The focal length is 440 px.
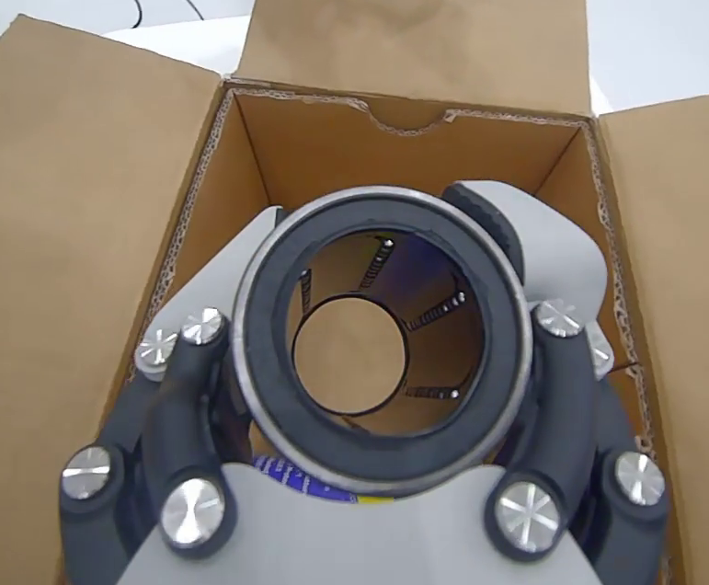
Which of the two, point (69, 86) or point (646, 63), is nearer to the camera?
point (69, 86)

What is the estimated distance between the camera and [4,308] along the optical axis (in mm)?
192

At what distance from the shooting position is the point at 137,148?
8.98 inches

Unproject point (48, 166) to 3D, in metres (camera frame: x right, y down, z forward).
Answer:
(-0.152, -0.061, 0.212)

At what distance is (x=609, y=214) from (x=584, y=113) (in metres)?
0.07

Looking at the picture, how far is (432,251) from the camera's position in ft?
0.29

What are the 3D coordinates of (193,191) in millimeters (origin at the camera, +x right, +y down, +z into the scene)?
(-88, -53, 235)

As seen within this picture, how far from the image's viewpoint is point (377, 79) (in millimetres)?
260

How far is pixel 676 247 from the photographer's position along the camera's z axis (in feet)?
0.67

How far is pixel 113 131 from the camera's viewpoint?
22.7 centimetres

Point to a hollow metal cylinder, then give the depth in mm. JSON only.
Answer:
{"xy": [380, 211], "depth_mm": 84}

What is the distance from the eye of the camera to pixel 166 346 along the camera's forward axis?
0.307 ft

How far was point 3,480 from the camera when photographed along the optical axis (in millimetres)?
176

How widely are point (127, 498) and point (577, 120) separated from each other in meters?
0.28

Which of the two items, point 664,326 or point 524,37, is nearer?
point 664,326

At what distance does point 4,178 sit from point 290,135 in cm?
16.1

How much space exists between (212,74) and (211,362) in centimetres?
23.3

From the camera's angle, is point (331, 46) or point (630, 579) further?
point (331, 46)
